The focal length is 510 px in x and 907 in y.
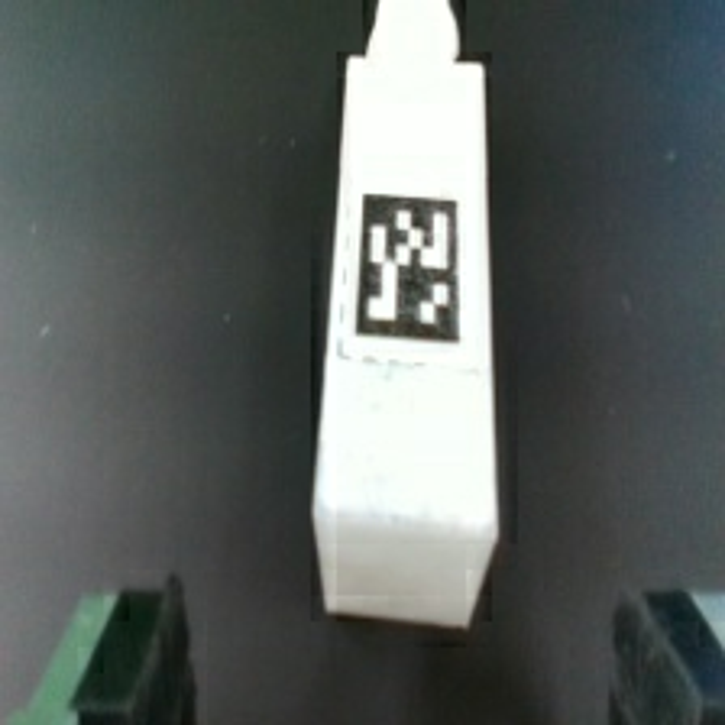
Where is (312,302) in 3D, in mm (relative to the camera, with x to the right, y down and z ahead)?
(-15, -8, 136)

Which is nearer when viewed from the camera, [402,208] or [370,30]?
[402,208]

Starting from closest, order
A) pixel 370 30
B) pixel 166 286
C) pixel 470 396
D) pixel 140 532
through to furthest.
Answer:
pixel 470 396 < pixel 140 532 < pixel 166 286 < pixel 370 30

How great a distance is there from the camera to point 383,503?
0.283ft

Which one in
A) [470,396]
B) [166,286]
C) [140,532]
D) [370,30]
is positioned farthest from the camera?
[370,30]

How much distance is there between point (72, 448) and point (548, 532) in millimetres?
113

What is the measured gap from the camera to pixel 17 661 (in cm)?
10.9

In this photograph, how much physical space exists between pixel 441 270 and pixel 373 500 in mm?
30

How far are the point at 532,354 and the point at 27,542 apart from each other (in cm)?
12.3

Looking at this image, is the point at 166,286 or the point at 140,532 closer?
the point at 140,532

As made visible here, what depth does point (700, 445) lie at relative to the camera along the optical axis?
0.122m

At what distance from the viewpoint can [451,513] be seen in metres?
0.085

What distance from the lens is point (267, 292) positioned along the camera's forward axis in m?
0.137

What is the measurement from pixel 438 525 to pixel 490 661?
0.108 feet

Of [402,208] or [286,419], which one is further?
[286,419]

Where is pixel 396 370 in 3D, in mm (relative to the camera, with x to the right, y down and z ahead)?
(5, 1, 94)

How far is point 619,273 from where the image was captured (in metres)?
0.137

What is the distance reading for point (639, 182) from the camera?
0.481 feet

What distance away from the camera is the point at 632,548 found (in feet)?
0.377

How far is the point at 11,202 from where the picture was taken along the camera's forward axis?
14.7cm

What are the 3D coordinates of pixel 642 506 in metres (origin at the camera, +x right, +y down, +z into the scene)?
(0.063, 0.019, 0.118)

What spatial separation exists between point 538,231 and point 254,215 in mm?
80

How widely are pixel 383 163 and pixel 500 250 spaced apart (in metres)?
0.046
